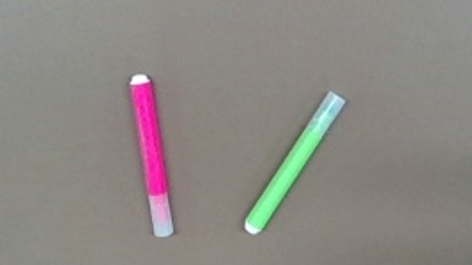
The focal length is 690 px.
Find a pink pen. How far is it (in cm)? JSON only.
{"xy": [138, 87], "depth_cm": 54.1}
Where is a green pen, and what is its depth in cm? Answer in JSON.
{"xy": [308, 143], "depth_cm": 54.7}
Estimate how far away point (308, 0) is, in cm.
53.7
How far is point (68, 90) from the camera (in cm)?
55.0
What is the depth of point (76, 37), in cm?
54.2
